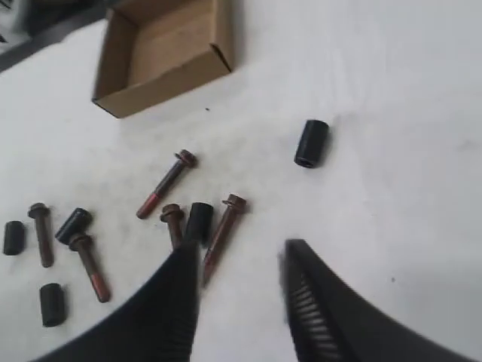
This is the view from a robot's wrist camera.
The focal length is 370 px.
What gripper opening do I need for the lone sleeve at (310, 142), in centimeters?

Approximately 2.1 centimeters

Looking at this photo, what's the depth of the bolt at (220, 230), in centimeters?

Approximately 27.9 centimeters

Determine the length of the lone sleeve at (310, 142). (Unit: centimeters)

Approximately 3.6 centimeters

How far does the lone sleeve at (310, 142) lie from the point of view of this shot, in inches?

Approximately 10.6 inches

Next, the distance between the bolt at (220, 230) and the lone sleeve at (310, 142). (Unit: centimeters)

Approximately 9.4 centimeters

